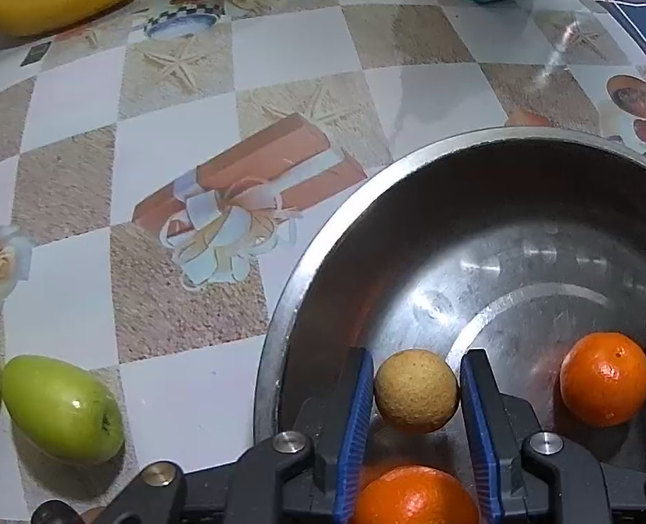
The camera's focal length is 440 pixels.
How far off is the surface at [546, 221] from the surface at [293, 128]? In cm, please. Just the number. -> 12.5
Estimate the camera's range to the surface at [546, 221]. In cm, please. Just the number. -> 17.6
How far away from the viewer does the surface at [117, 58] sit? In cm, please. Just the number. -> 22.1
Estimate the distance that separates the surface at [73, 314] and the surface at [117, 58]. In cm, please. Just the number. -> 15.1
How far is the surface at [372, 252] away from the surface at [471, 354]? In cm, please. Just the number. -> 5.5
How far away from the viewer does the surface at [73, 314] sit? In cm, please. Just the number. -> 16.8
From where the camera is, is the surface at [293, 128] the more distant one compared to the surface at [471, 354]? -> Yes.
